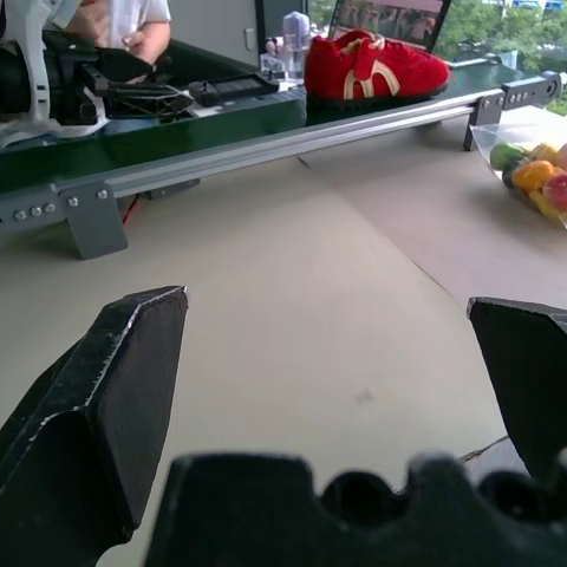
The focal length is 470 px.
**Please tell me the depth of the shoe at column 362, row 70 as seen from the camera. No need to be exact. Don't use digits.**
fifty centimetres

**Jaw opening for the shoe at column 362, row 70? No need to be exact. Don't use digits.**
seven centimetres

**From end to end, how long is the shoe at column 362, row 70? No need to be exact. Don't use digits.**
sixteen centimetres

